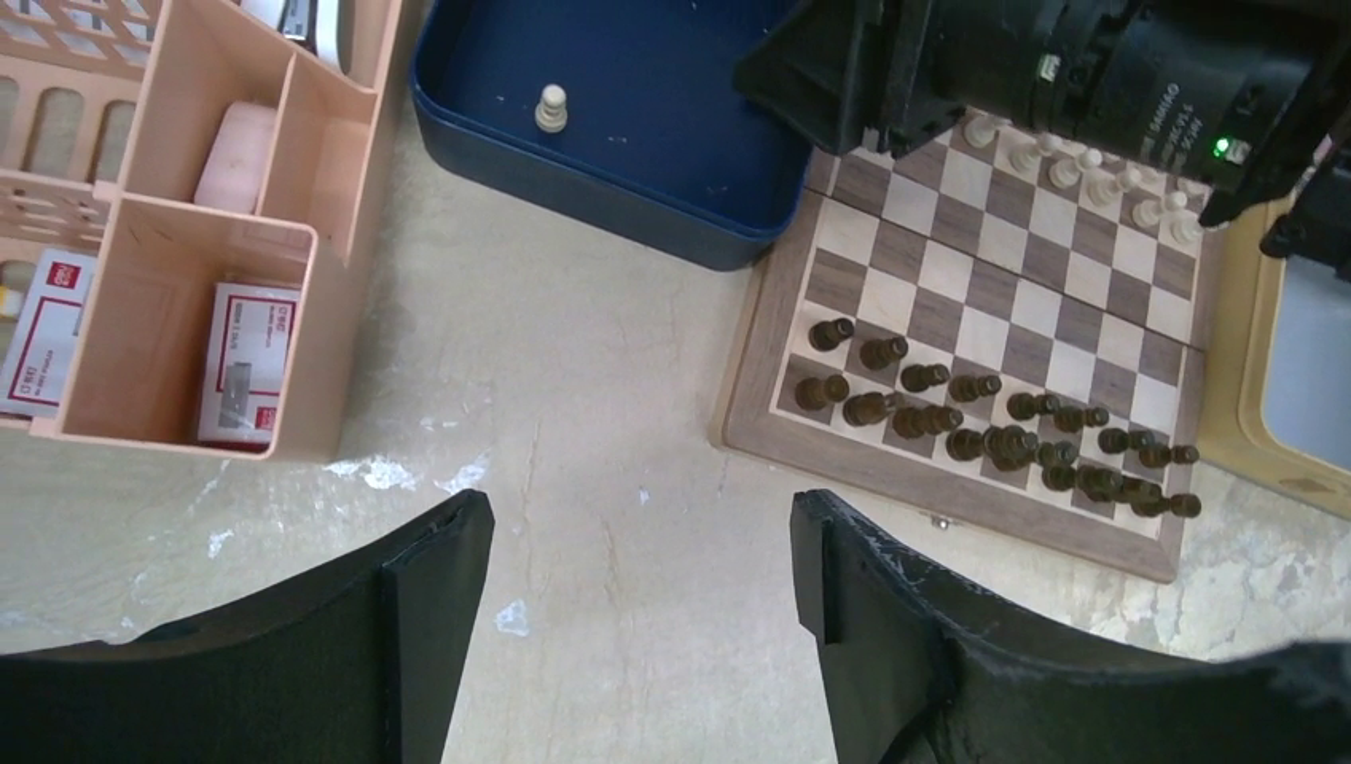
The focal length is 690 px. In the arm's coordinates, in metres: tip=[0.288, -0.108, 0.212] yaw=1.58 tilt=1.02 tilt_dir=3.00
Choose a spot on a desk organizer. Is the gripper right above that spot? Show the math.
Desk organizer: pixel (171, 245)
Spot straight below the gripper: (568, 505)
Error right in the image ≈ -0.160 m
Error up in the image ≈ 0.097 m
Image right, in the arm's axes = (cos(yaw), sin(yaw)) = (cos(1.58), sin(1.58)) = (-0.009, 1.000)
Image up, in the arm's axes = (-sin(yaw), cos(yaw)) = (-1.000, -0.009)
Move = error right × image right + error up × image up = -0.160 × (-0.009, 1.000) + 0.097 × (-1.000, -0.009) = (-0.096, -0.161) m
Target = tip + move = (0.288, -0.108) + (-0.096, -0.161) = (0.192, -0.269) m
Length of the move = √((-0.096)² + (-0.161)²) = 0.187 m
Lined up (within 0.02 m)? 0.187 ≥ 0.02, so no
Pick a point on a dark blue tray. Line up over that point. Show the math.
Dark blue tray: pixel (673, 166)
Spot straight below the gripper: (568, 505)
Error right in the image ≈ 0.050 m
Error up in the image ≈ 0.182 m
Image right, in the arm's axes = (cos(yaw), sin(yaw)) = (cos(1.58), sin(1.58)) = (-0.009, 1.000)
Image up, in the arm's axes = (-sin(yaw), cos(yaw)) = (-1.000, -0.009)
Move = error right × image right + error up × image up = 0.050 × (-0.009, 1.000) + 0.182 × (-1.000, -0.009) = (-0.182, 0.048) m
Target = tip + move = (0.288, -0.108) + (-0.182, 0.048) = (0.106, -0.060) m
Length of the move = √((-0.182)² + 0.048²) = 0.188 m
Already lined up (within 0.02 m)? 0.188 ≥ 0.02, so no
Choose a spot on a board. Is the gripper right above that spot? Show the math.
Board: pixel (969, 258)
Spot straight below the gripper: (568, 505)
Error right in the image ≈ 0.216 m
Error up in the image ≈ 0.138 m
Image right, in the arm's axes = (cos(yaw), sin(yaw)) = (cos(1.58), sin(1.58)) = (-0.009, 1.000)
Image up, in the arm's axes = (-sin(yaw), cos(yaw)) = (-1.000, -0.009)
Move = error right × image right + error up × image up = 0.216 × (-0.009, 1.000) + 0.138 × (-1.000, -0.009) = (-0.140, 0.215) m
Target = tip + move = (0.288, -0.108) + (-0.140, 0.215) = (0.148, 0.107) m
Length of the move = √((-0.140)² + 0.215²) = 0.257 m
Lined up (within 0.02 m)? 0.257 ≥ 0.02, so no
